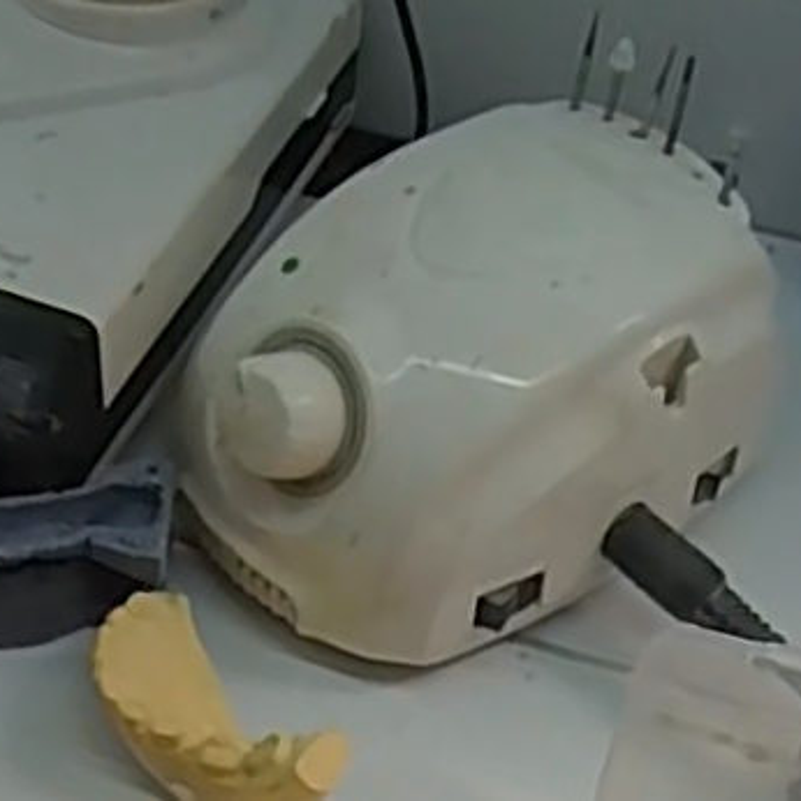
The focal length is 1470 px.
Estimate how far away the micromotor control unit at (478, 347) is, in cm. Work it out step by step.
Edges: (209, 555), (739, 191)
Real size ≈ 15.7 cm
Size in the image = √((739 − 209)² + (555 − 191)²) = 643 px
Distance from the camera = focal length × real size ÷ size in the image = 1470 × 15.7 ÷ 643 = 35.9 cm
